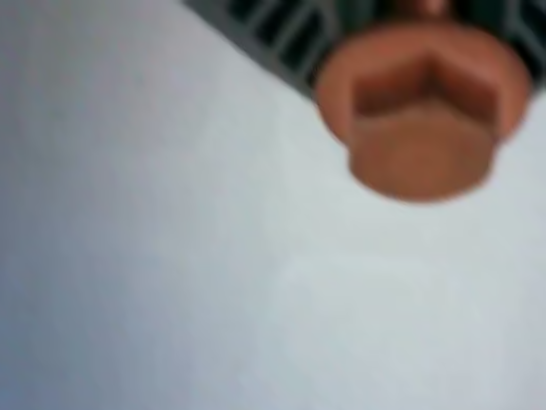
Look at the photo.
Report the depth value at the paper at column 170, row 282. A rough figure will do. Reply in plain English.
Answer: In camera coordinates, the paper at column 170, row 282 has a depth of 25 cm.
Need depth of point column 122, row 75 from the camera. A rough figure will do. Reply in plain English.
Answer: The photo places point column 122, row 75 at a depth of 25 cm.
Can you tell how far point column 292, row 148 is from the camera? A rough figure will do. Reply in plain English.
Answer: The estimated depth of point column 292, row 148 from the camera is 25 cm.
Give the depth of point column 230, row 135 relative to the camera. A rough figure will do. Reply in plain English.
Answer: The camera sees point column 230, row 135 at a depth of 25 cm.
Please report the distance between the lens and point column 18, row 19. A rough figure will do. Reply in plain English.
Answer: In camera coordinates, point column 18, row 19 has a depth of 25 cm.
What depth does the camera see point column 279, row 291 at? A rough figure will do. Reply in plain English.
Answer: The range from the camera to point column 279, row 291 is 25 cm.
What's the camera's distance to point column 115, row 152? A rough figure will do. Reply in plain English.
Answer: From the lens, point column 115, row 152 is about 25 cm away.
